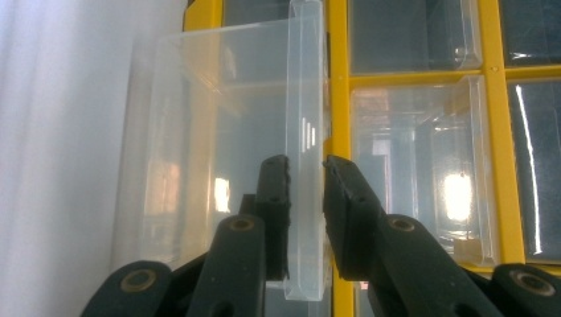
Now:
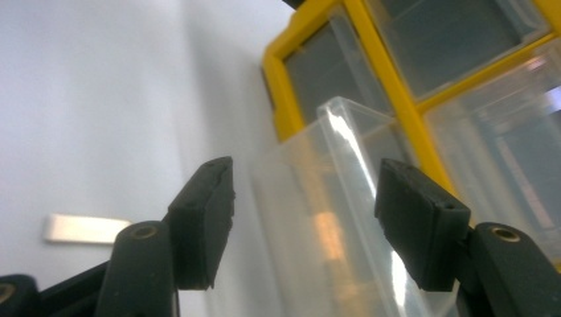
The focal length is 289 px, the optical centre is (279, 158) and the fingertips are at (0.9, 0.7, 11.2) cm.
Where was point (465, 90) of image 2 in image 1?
[396, 85]
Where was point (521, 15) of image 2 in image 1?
[469, 41]
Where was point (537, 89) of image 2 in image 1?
[450, 110]
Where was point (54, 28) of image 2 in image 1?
out of view
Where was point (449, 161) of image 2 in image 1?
[357, 144]
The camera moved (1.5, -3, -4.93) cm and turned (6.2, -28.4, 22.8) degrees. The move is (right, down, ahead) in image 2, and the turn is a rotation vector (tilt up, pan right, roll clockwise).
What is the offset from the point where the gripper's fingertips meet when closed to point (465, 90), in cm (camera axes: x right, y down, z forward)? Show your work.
Same point in image 1: (396, 85)
Lens distortion: small
With the camera's turn undone = (396, 85) rotated by (-6.2, 28.4, -22.8) degrees = (558, 8)
Parallax in x = 558 − 465 = 93 px
Pixels from centre = 558 − 279 = 279 px
Depth = (focal length × move right − pixels from centre × move ahead) ÷ parallax = (289 × 1.5 − 279 × (-4.93)) ÷ 93 = (433.5 − (-1375.47)) ÷ 93 = 1808.97 ÷ 93 = 19.5 cm
Right of the camera = (x − centre x) × depth ÷ focal length = (465 − 279) × 19.5 ÷ 289 = 12.6 cm
Down from the camera = (y − centre y) × depth ÷ focal length = (90 − 158) × 19.5 ÷ 289 = -4.6 cm
From the fingertips = (right, down, depth) − fingertips = (12.6, -4.6, 19.5) − (0.9, 0.7, 11.2) = (11.7, -5.3, 8.3) cm
Between the fingers? no
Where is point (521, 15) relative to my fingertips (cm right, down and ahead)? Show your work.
Same point in image 1: (469, 41)
Lens distortion: small
With the camera's turn undone = (469, 41) rotated by (-6.2, 28.4, -22.8) degrees = (658, -114)
Parallax in x = 658 − 521 = 137 px
Pixels from centre = 658 − 279 = 379 px
Depth = (focal length × move right − pixels from centre × move ahead) ÷ parallax = (289 × 1.5 − 379 × (-4.93)) ÷ 137 = (433.5 − (-1868.47)) ÷ 137 = 2301.97 ÷ 137 = 16.8 cm
Right of the camera ≈ 14.2 cm
Down from the camera ≈ -8.4 cm
From the fingertips = (right, down, depth) − fingertips = (14.2, -8.4, 16.8) − (0.9, 0.7, 11.2) = (13.3, -9.1, 5.6) cm
Between the fingers? no
